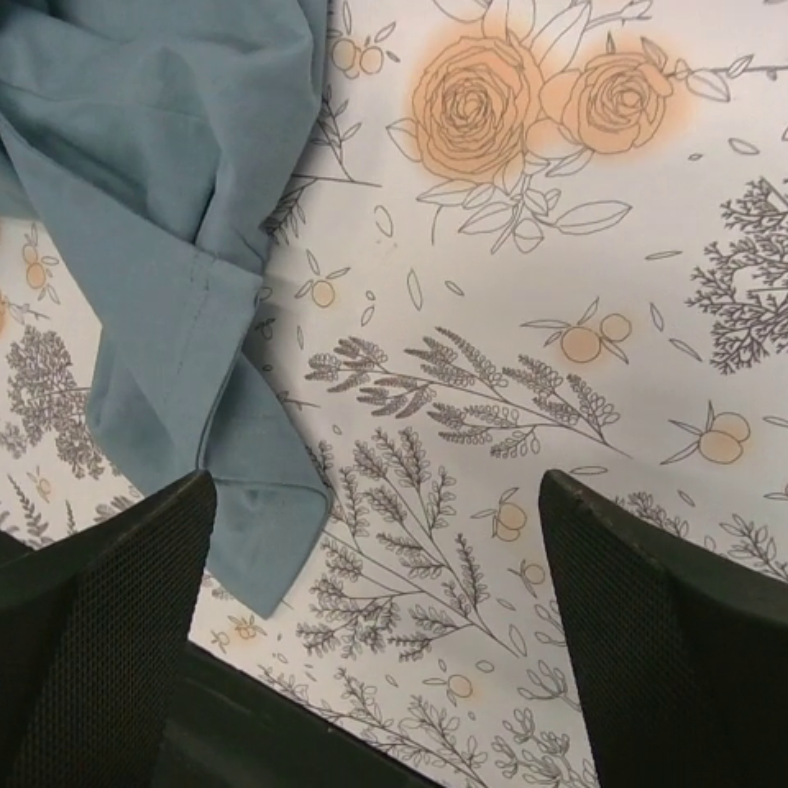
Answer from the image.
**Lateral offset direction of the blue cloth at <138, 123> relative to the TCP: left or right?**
left

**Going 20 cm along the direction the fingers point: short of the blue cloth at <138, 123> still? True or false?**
false

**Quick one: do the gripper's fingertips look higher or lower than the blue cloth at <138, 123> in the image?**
lower

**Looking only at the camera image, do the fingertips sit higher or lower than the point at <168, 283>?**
lower

